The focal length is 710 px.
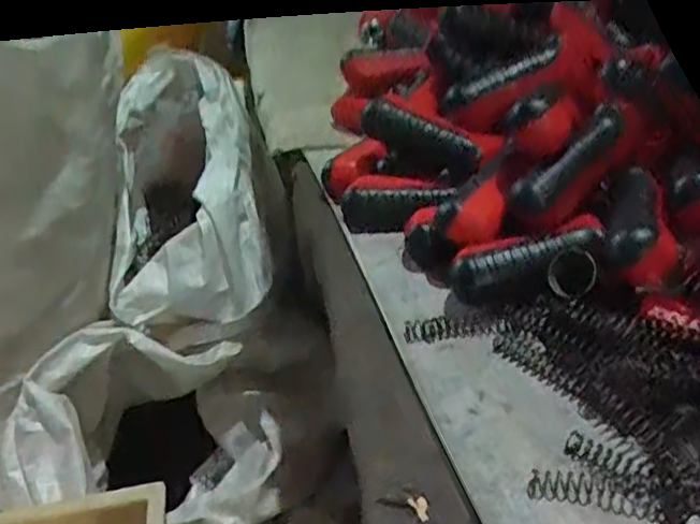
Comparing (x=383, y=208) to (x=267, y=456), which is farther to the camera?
(x=267, y=456)

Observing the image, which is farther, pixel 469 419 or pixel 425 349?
pixel 425 349

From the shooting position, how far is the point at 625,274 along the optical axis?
431 millimetres

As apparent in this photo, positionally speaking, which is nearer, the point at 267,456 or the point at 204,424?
the point at 267,456

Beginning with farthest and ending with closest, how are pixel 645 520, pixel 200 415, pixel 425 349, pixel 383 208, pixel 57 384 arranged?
pixel 200 415 → pixel 57 384 → pixel 383 208 → pixel 425 349 → pixel 645 520

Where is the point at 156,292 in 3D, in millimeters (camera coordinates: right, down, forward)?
(-223, 35, 814)

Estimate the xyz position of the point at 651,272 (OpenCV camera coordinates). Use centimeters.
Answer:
(18.4, 0.6, 43.3)

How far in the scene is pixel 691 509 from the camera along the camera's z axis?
349 millimetres

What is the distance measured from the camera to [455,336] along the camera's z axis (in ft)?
1.53

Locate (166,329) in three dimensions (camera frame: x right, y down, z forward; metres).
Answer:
(-0.219, 0.080, 0.847)

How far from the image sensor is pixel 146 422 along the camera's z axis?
2.942 feet

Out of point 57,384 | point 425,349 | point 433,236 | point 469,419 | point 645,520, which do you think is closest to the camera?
point 645,520

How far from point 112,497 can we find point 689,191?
57.8 centimetres

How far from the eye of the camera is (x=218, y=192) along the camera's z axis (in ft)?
2.89

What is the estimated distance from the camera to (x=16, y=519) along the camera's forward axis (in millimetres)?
668

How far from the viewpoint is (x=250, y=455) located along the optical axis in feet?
2.84

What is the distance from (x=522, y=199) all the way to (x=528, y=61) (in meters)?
0.16

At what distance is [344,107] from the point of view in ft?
2.46

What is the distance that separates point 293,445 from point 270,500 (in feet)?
0.22

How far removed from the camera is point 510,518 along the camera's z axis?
1.148 ft

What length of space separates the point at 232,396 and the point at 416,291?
0.46 metres

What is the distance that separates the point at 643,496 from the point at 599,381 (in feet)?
0.23

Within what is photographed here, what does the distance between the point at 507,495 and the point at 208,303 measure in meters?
0.53
